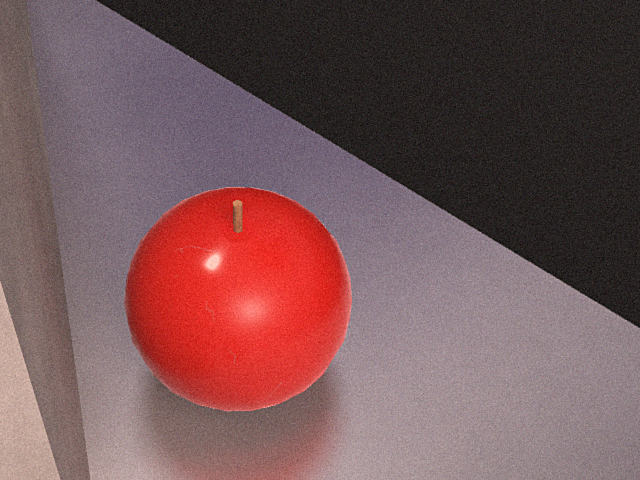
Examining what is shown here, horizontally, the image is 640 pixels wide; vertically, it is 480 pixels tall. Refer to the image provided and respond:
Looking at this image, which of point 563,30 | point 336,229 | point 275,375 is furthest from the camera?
point 563,30

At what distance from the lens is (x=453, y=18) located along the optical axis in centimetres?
72.9

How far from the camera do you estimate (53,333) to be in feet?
0.769

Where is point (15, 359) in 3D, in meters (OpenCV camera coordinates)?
(-0.046, 0.018, 0.154)

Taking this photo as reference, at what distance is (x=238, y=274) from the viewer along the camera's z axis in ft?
0.865

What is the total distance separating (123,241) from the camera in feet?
1.133

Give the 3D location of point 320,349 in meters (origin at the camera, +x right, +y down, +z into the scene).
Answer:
(0.000, 0.030, 0.276)

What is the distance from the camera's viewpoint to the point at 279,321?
26.5cm

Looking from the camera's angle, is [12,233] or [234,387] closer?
[12,233]

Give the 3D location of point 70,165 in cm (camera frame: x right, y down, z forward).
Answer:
(-9.1, -2.7, 36.8)

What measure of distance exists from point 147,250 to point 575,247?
1.846 ft

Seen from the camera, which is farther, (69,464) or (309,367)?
(309,367)

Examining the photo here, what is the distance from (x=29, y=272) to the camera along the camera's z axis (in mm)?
194

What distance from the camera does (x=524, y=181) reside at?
0.778 meters

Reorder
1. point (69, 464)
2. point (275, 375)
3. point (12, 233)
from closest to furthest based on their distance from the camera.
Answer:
point (12, 233) < point (69, 464) < point (275, 375)

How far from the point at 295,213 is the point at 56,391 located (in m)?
0.094

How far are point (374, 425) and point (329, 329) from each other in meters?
0.044

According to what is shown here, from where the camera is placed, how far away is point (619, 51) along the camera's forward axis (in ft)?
2.144

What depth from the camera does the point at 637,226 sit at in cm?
73.0

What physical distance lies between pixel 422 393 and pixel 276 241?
0.076 m

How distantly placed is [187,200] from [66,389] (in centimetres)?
6.7

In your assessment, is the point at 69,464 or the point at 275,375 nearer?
the point at 69,464

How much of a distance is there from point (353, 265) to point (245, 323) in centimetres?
8.8
